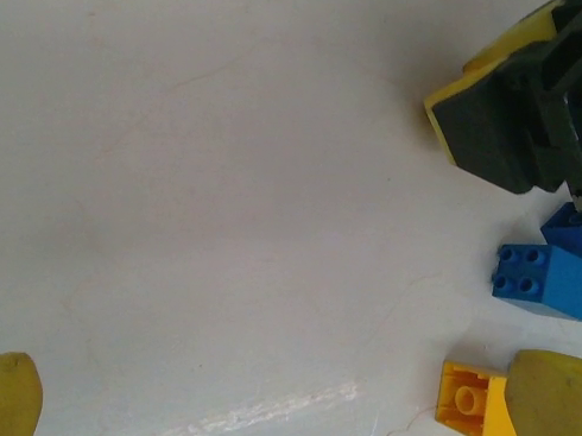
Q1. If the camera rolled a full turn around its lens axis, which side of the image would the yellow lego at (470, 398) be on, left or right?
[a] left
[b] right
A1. [b] right

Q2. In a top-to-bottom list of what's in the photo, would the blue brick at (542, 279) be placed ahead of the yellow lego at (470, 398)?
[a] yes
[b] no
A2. [a] yes

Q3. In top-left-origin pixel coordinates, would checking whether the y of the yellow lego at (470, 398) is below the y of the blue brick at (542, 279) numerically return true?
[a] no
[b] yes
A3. [a] no

